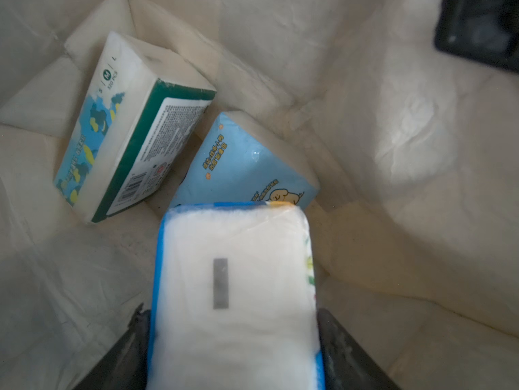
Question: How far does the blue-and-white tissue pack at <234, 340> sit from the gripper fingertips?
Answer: 1.8 cm

